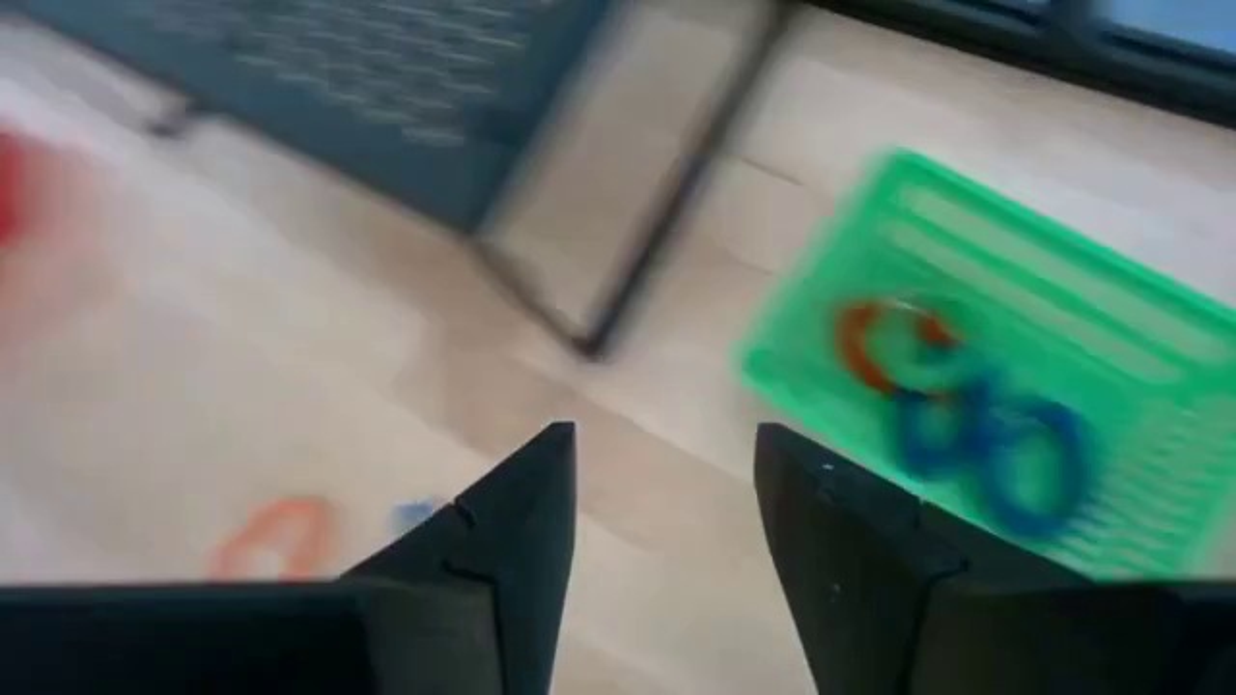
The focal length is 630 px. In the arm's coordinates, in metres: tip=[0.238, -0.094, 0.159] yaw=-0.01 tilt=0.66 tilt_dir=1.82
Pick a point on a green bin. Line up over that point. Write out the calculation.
Green bin: at (1053, 377)
Where the gripper would land: (717, 496)
Gap right in the image ≈ 0.143 m
Gap up in the image ≈ 0.048 m
Image right, in the arm's axes = (cos(yaw), sin(yaw)) = (cos(-0.01), sin(-0.01)) = (1.000, -0.010)
Image up, in the arm's axes = (-sin(yaw), cos(yaw)) = (0.010, 1.000)
Move = gap right · image right + gap up · image up = 0.143 · (1.000, -0.010) + 0.048 · (0.010, 1.000) = (0.143, 0.047) m
Goal = tip + move = (0.238, -0.094) + (0.143, 0.047) = (0.381, -0.047) m
Distance to move = √(0.143² + 0.047²) = 0.151 m
Lined up to begin with (within 0.02 m)? 0.151 ≥ 0.02, so no
